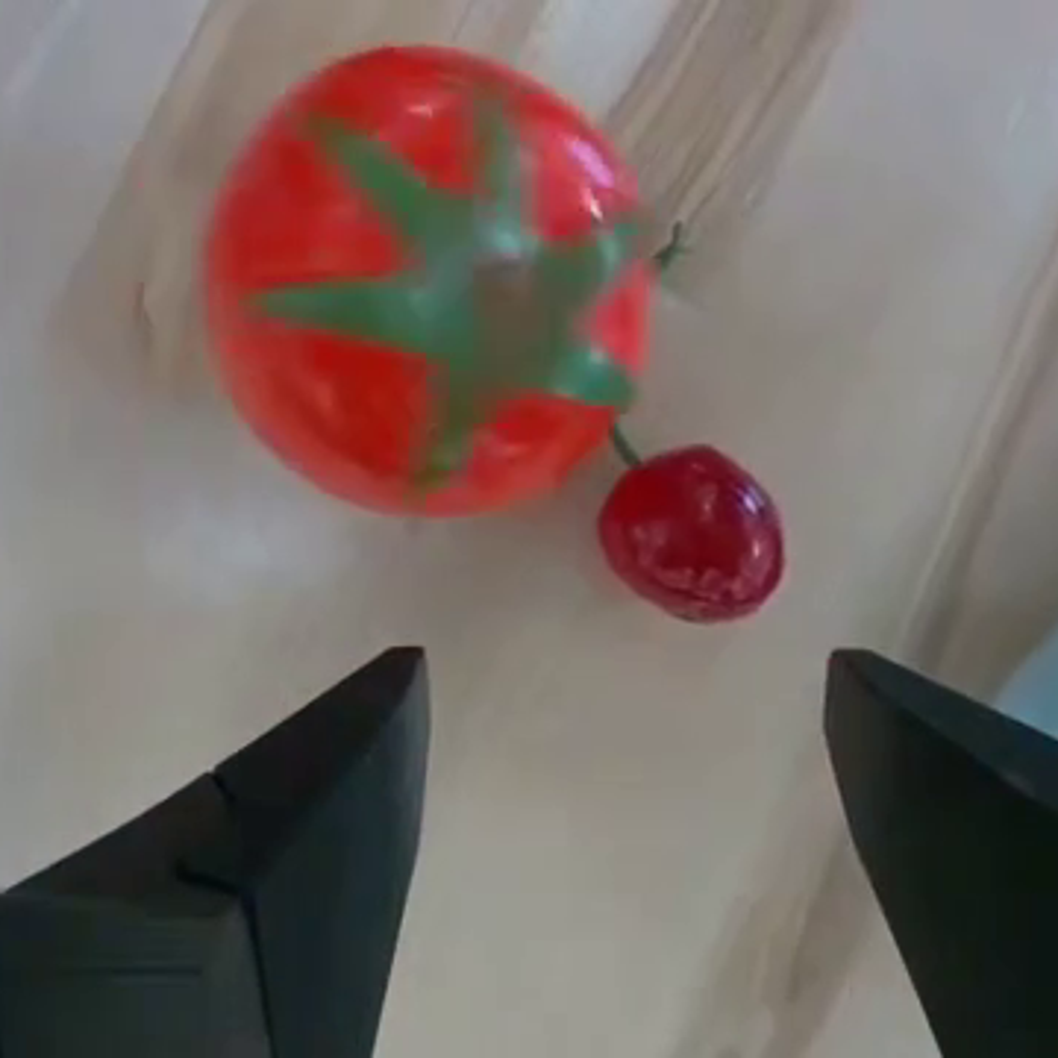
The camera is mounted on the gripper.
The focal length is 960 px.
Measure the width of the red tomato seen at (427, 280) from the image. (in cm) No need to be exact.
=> 5 cm
